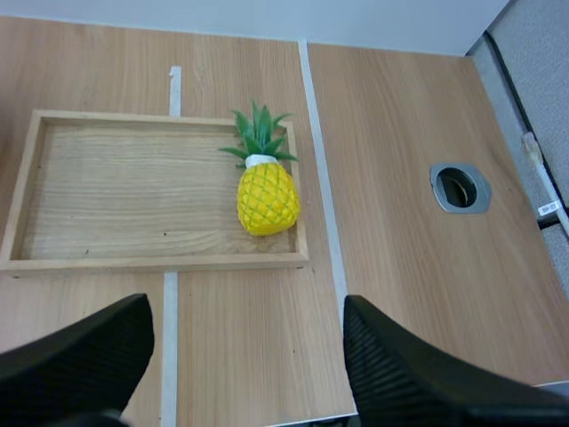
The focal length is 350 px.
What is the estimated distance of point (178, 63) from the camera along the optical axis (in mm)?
416

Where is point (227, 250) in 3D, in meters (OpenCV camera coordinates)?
(-0.058, 0.032, 0.333)

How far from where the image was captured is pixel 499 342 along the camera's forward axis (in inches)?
14.20

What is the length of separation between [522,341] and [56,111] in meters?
0.538

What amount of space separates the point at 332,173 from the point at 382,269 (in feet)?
0.396

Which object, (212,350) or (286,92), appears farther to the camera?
(286,92)

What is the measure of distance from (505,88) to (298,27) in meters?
0.298

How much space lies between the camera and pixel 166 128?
1.197 feet

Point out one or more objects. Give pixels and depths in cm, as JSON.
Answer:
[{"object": "tray", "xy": [125, 197], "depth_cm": 33.3}]

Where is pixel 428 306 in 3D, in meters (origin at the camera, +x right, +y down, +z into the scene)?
(0.148, 0.094, 0.360)

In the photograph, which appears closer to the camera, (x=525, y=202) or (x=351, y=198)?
(x=351, y=198)

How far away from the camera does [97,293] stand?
0.305 m

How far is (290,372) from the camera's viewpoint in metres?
0.311

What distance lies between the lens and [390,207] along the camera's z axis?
0.396 meters

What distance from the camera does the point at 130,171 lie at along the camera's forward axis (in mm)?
344

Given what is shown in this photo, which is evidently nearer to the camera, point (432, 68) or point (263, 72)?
point (263, 72)

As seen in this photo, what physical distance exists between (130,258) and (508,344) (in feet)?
1.282

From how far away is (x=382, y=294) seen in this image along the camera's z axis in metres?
0.356
